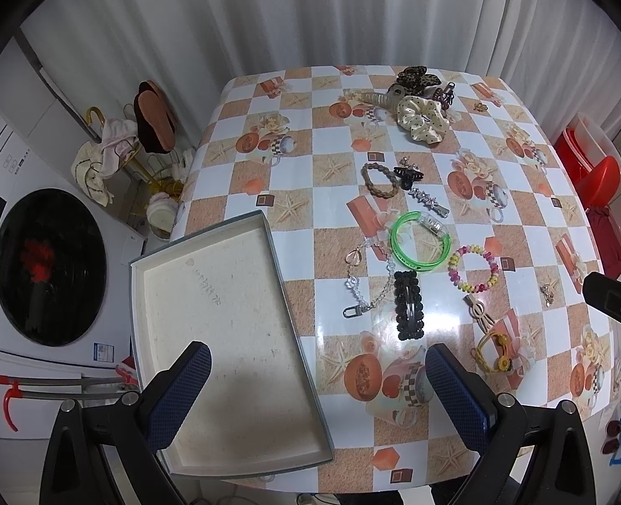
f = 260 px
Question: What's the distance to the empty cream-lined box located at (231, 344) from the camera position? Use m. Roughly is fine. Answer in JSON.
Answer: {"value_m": 0.28}

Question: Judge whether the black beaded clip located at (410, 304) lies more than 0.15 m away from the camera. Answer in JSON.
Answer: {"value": true}

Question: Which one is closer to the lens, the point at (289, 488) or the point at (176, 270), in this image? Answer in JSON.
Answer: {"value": "point at (289, 488)"}

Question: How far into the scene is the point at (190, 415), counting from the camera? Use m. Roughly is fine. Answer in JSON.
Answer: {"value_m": 0.25}

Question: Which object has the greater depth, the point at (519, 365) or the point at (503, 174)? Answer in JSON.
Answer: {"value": "point at (503, 174)"}

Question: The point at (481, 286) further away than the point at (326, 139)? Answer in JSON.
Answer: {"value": false}

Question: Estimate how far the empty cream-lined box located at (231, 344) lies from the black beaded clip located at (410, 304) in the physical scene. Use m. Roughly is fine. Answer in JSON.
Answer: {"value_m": 0.21}

